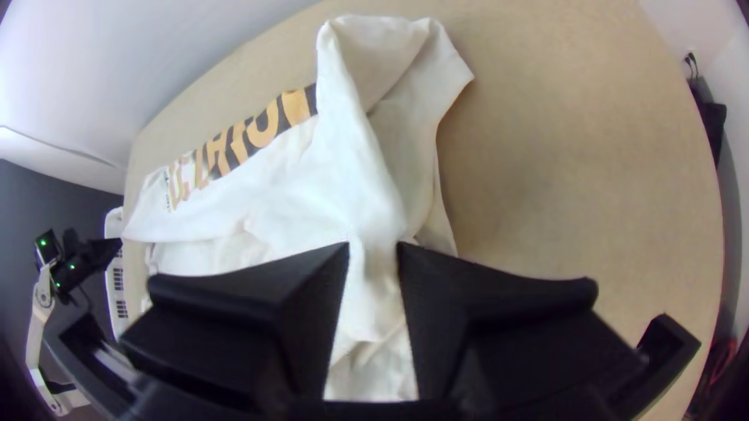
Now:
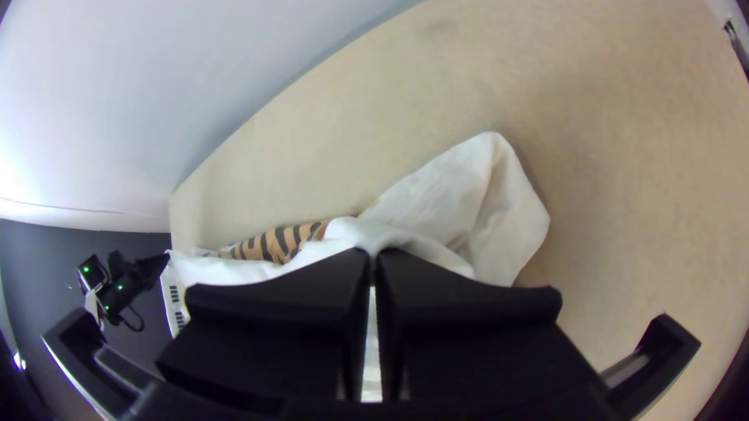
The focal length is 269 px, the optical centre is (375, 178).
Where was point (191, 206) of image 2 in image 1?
[157, 135]
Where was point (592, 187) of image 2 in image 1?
[505, 68]
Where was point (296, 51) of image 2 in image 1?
out of view
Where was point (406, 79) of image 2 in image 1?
[374, 11]
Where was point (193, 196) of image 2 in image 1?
[162, 125]
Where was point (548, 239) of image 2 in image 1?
[471, 98]
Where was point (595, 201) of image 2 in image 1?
[508, 77]
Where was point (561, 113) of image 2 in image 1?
[481, 28]
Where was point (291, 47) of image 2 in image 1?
out of view
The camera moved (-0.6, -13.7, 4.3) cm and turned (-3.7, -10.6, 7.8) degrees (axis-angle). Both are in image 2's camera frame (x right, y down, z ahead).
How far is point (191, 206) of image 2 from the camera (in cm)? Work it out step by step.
Same point in image 1: (157, 135)
Lens distortion: too large to triangulate
Depth: about 52.1 cm
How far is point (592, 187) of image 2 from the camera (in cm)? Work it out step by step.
Same point in image 1: (505, 68)
Lens distortion: too large to triangulate
Depth: about 13.5 cm
